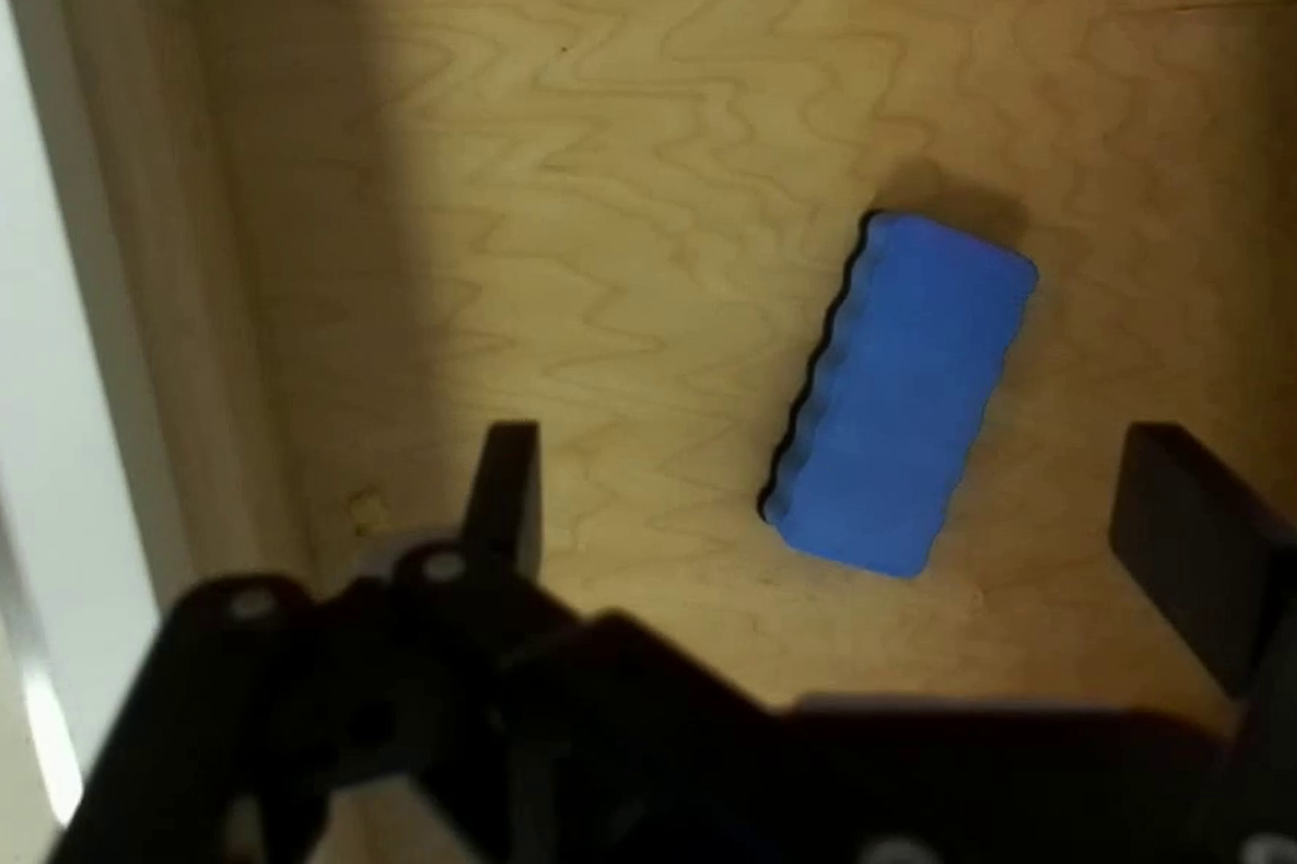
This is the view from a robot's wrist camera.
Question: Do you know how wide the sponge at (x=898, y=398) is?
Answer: 0.056 meters

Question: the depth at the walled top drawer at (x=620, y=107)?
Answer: 0.311 meters

